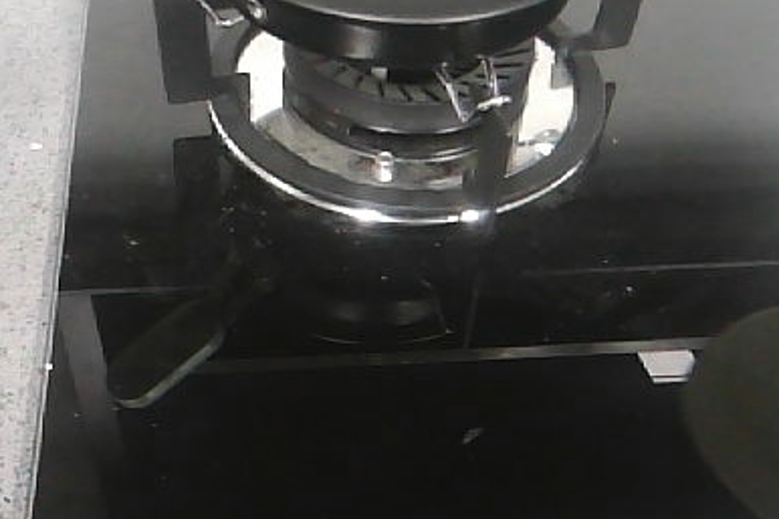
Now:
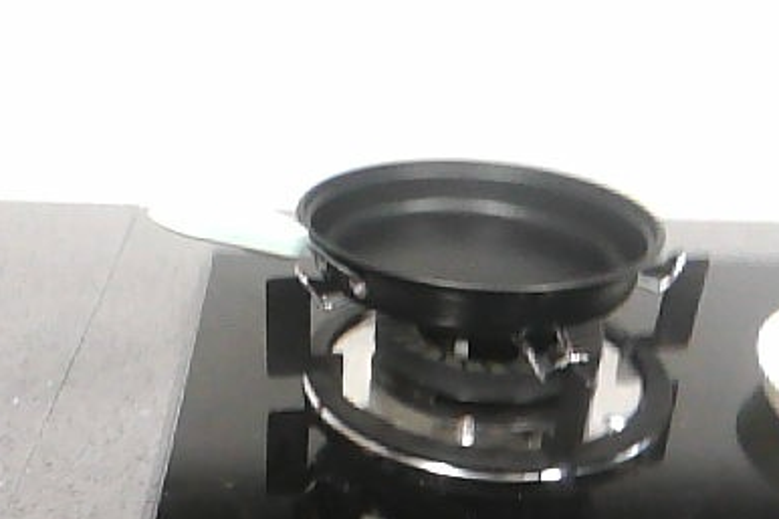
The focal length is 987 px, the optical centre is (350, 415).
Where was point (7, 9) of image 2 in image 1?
out of view
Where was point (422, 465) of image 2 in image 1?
[338, 208]
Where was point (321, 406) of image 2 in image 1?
[229, 140]
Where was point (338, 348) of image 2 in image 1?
[243, 63]
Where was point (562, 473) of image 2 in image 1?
[481, 215]
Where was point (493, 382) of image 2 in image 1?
[413, 111]
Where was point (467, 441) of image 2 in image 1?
[385, 178]
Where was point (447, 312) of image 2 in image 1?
[358, 44]
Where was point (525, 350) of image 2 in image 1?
[446, 83]
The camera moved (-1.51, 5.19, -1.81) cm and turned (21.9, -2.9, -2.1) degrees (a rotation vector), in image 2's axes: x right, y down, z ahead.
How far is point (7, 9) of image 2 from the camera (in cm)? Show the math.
Match in image 1: out of view, so can't triangulate
Estimated depth ≈ 65.2 cm
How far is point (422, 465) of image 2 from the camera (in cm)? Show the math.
Match in image 1: (338, 208)
Lens distortion: small
With the camera's turn undone = (338, 208) rotated by (-21.9, 2.9, 2.1) degrees = (389, 591)
Disparity in y = 591 - 465 = 126 px
Pixels from centre = 591 - 415 = 176 px
Depth = (focal length · move down - pixels from centre · move ahead) / disparity = (987 · 5.19 - 176 · (-1.81)) / 126 = (5122.53 - (-318.56)) / 126 = 5441.09 / 126 = 43.2 cm
